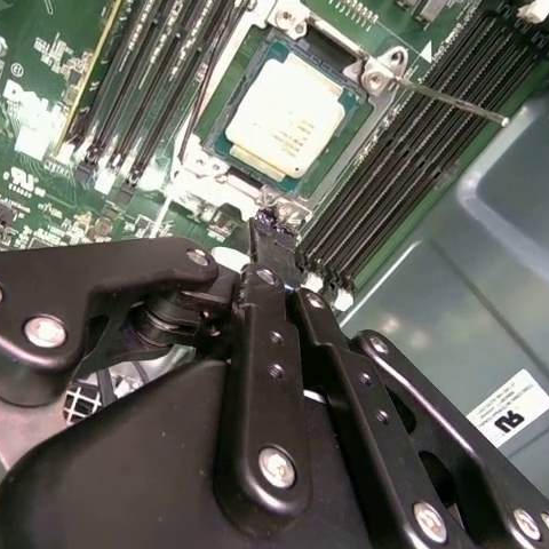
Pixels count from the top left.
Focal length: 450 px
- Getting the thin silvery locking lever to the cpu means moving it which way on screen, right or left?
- left
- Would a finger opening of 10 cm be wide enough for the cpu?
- yes
